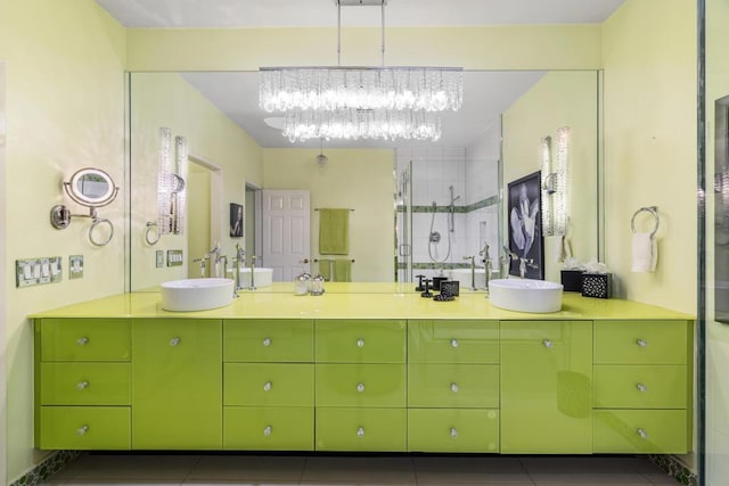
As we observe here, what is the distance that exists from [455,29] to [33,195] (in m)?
2.50

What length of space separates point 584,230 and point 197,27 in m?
2.78

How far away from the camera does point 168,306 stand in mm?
1891

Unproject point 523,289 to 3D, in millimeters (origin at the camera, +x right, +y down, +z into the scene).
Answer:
(783, 230, 1851)

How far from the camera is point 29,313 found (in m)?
1.77

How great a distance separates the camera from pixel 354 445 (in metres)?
1.79

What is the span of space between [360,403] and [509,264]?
130cm

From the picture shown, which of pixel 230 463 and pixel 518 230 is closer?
pixel 230 463

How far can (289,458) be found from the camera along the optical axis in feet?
6.58

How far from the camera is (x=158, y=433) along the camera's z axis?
179cm

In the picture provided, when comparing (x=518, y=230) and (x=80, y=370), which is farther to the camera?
(x=518, y=230)

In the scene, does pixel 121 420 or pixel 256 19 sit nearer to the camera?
pixel 121 420

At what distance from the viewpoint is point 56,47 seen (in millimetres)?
1889

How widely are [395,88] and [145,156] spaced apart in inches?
65.7

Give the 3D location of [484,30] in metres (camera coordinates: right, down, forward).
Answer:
(0.76, -1.35, 2.38)

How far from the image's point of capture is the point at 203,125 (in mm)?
2404

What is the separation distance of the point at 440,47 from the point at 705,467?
7.82 feet

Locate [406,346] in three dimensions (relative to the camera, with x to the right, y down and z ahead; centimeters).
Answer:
(20, 49, 178)

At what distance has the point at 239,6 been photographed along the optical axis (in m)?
2.18

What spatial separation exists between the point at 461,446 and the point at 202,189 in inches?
82.4

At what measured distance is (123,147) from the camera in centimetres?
241
